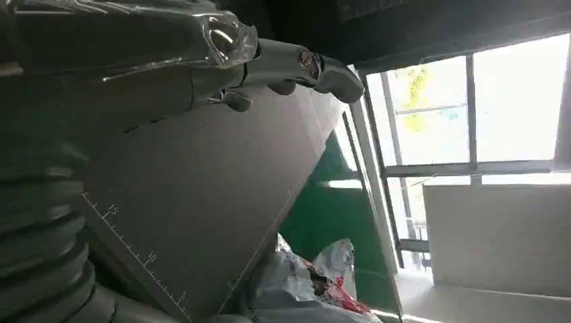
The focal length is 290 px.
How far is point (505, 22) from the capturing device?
0.275m

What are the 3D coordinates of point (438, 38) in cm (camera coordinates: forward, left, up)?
(30.7, -15.8, 13.4)

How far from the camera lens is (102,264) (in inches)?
7.57

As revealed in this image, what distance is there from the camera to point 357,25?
1.096 ft

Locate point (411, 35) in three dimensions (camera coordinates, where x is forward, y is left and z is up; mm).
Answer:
(316, -133, 141)

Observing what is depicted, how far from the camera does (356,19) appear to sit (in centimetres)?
33.1

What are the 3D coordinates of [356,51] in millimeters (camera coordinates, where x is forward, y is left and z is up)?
(351, -81, 136)

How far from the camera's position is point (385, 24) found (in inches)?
12.63

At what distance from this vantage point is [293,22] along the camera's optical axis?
0.366 m

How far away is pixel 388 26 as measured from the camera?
321 millimetres

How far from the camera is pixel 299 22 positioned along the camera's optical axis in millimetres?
362

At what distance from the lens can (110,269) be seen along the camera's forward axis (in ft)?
0.642
